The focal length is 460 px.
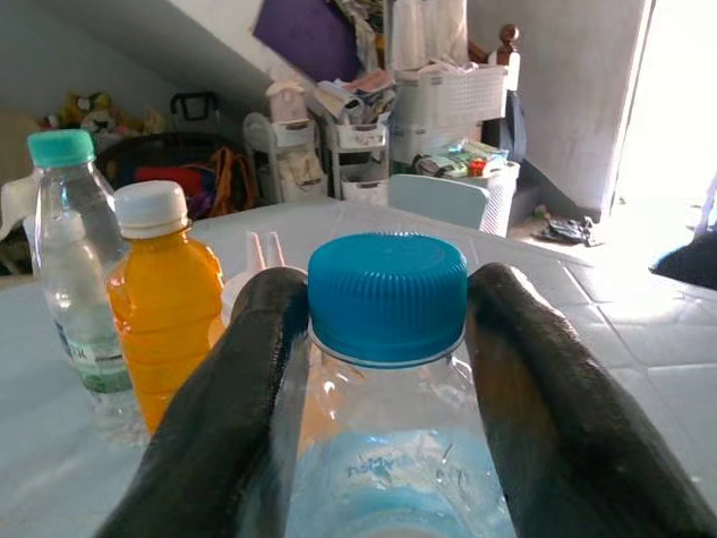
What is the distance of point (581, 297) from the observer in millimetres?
503

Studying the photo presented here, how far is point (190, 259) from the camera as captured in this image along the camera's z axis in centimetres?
22.9

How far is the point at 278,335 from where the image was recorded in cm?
7.7

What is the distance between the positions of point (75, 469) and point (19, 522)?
38 millimetres

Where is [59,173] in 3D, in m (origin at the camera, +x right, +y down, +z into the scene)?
(-0.168, -0.053, 0.257)

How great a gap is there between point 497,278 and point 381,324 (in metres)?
0.027

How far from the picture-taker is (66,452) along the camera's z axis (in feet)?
1.028

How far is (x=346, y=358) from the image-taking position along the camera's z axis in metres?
0.089

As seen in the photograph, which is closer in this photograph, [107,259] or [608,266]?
[107,259]

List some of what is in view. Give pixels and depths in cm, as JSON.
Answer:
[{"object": "cap", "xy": [386, 292], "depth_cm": 8.4}]

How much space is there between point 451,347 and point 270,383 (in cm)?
3.9

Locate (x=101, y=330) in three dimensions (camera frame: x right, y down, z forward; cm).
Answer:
(-15.6, 3.7, 27.9)

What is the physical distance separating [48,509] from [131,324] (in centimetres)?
14.8

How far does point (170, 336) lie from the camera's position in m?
0.228

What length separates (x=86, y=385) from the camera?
30.2 centimetres

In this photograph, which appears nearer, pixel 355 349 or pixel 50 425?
pixel 355 349

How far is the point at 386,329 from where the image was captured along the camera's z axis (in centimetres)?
8.5

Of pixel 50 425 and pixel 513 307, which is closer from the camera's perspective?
pixel 513 307
